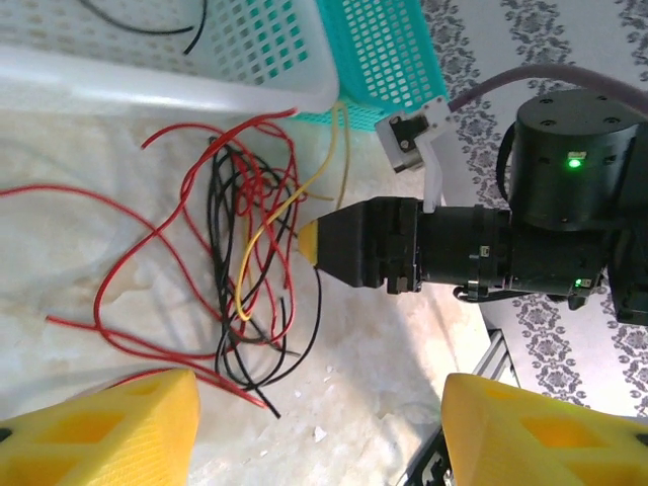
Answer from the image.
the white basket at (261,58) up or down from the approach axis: up
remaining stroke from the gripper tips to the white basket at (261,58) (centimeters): 28.4
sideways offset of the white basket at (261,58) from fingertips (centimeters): 4.8 to the left
